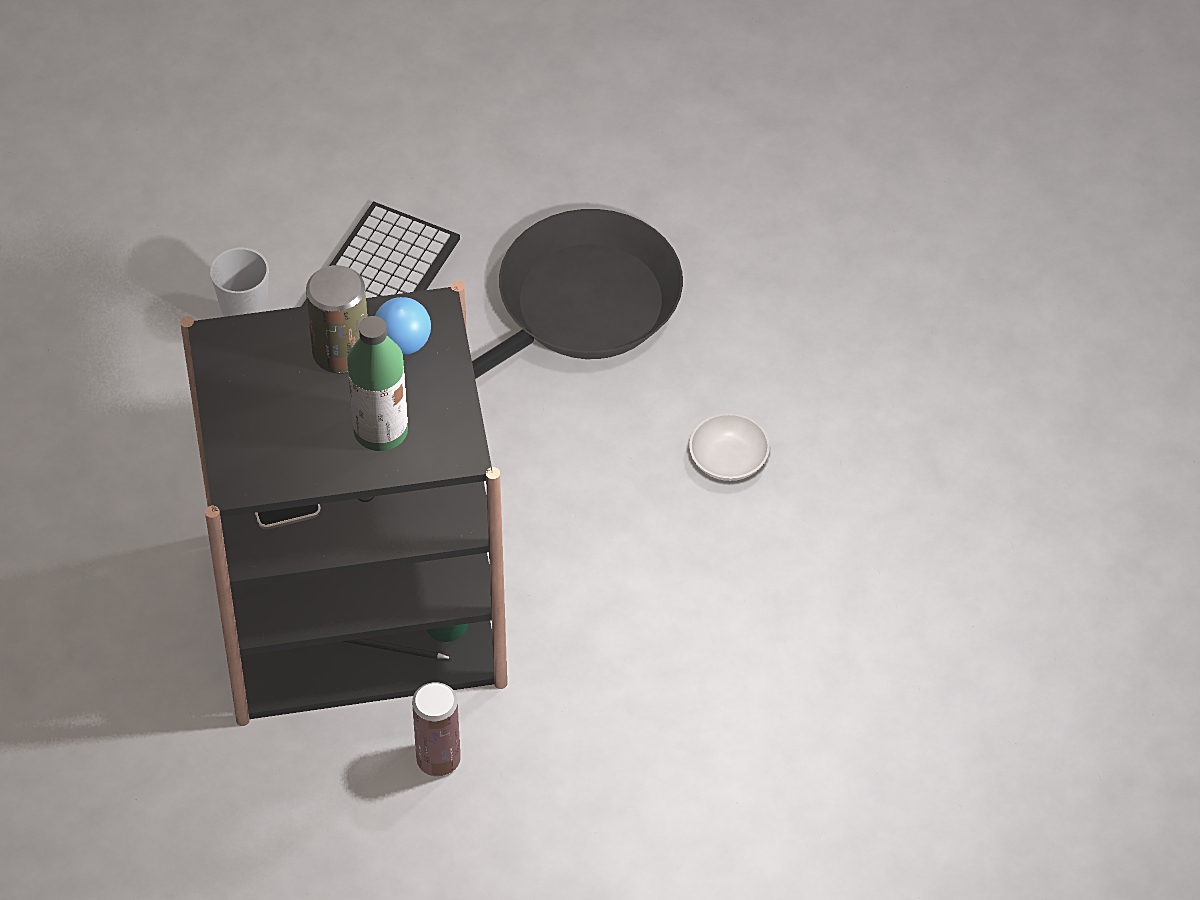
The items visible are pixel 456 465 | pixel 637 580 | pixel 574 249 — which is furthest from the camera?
pixel 574 249

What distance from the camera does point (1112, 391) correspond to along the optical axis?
4.68m

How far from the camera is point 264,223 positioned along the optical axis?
4841mm

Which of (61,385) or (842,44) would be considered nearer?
(61,385)

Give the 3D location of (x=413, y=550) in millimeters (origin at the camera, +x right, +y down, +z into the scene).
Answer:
(-214, 115, 4172)

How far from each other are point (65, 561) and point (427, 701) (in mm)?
562

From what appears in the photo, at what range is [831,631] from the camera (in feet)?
14.64

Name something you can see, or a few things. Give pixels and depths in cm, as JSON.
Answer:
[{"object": "can", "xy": [335, 315], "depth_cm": 405.1}, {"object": "cup", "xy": [240, 281], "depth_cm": 471.2}]

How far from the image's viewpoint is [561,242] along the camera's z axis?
4807 mm

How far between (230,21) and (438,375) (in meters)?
1.10

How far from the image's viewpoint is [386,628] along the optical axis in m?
4.28

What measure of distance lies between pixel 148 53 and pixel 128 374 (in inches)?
21.89

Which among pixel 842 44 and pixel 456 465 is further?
pixel 842 44

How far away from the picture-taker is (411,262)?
4.78 metres

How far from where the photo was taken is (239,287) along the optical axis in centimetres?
471.9

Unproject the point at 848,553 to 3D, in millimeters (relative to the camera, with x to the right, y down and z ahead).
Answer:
(310, 129, 4530)

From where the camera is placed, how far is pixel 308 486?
4050 millimetres

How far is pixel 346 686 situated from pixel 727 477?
0.56m
